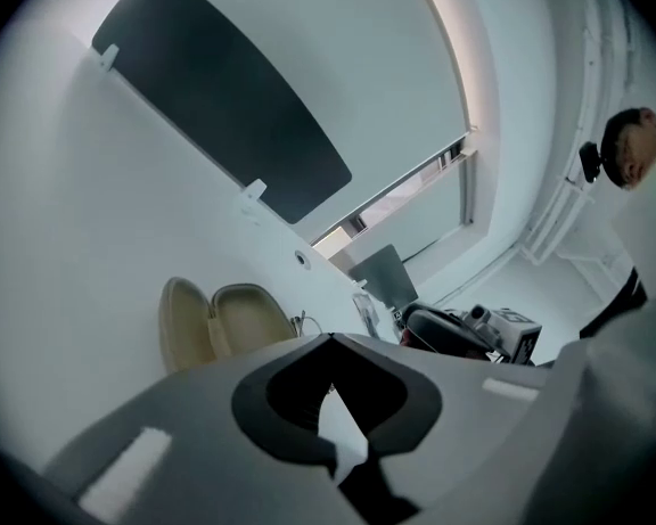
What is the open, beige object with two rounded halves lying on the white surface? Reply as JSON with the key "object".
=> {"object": "case"}
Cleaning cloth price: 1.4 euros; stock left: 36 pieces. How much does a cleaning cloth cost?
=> A cleaning cloth costs 1.4 euros.
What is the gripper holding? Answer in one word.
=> Nothing
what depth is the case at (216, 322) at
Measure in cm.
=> 17.0
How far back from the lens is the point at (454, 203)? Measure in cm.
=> 102.4
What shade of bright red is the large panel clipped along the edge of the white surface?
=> It's dark grey, not red.
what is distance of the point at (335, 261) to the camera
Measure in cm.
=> 105.0
